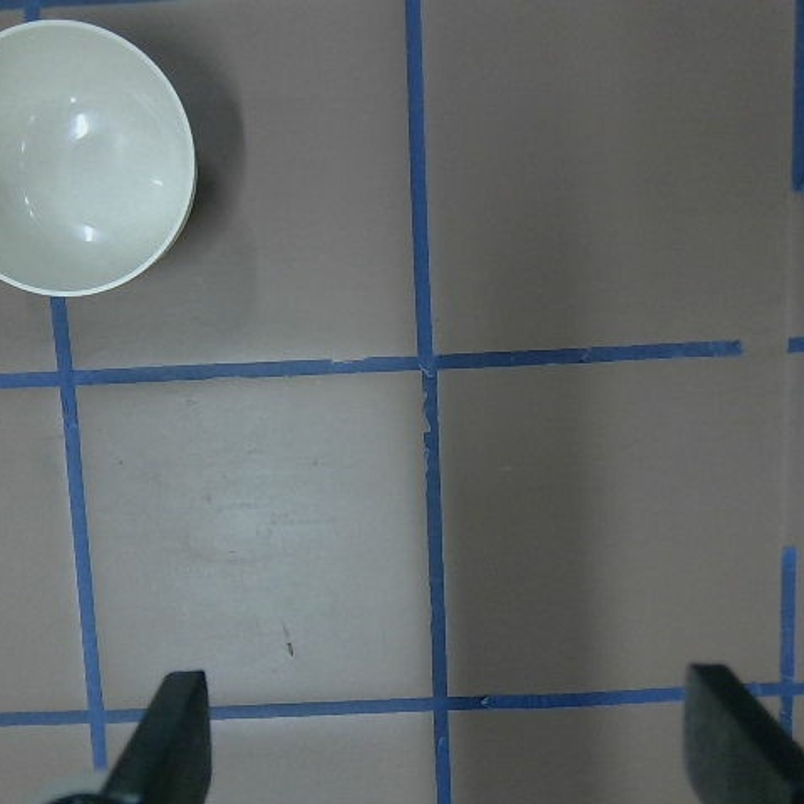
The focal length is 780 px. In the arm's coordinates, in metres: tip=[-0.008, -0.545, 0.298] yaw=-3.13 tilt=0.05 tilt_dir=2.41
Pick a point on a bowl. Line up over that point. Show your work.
Bowl: at (62, 146)
Spot straight below the gripper: (387, 427)
Offset right in the picture ≈ -0.177 m
Offset up in the picture ≈ 0.164 m
Picture right, in the arm's axes = (cos(yaw), sin(yaw)) = (cos(-3.13), sin(-3.13)) = (-1.000, -0.012)
Picture up, in the arm's axes = (-sin(yaw), cos(yaw)) = (0.012, -1.000)
Move = offset right × picture right + offset up × picture up = -0.177 × (-1.000, -0.012) + 0.164 × (0.012, -1.000) = (0.179, -0.162) m
Target = tip + move = (-0.008, -0.545) + (0.179, -0.162) = (0.171, -0.707) m
Length of the move = √(0.179² + (-0.162)²) = 0.241 m
Lined up before moving (within 0.02 m)? 0.241 ≥ 0.02, so no
